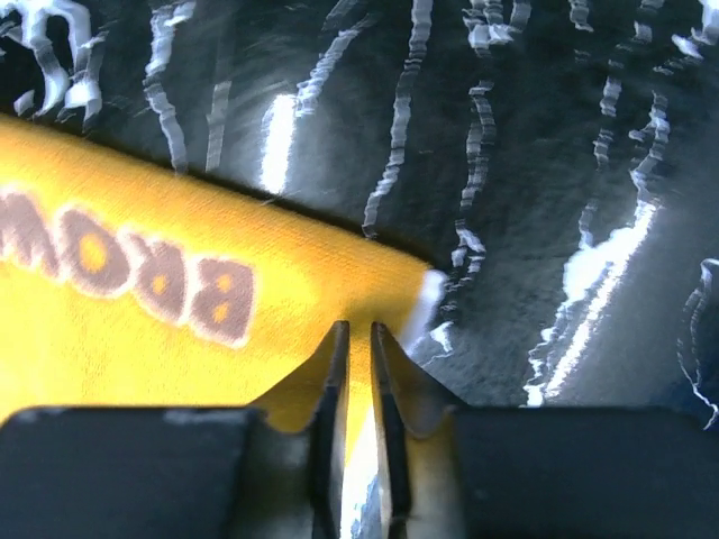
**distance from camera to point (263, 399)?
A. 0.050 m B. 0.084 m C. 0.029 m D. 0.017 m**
B

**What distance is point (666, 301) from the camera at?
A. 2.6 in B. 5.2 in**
B

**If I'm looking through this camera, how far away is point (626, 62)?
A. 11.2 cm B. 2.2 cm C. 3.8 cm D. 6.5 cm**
A

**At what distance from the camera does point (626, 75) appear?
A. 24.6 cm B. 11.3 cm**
B

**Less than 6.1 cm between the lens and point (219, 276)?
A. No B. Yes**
A

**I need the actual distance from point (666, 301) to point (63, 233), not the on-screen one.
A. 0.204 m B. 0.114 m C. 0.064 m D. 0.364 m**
A

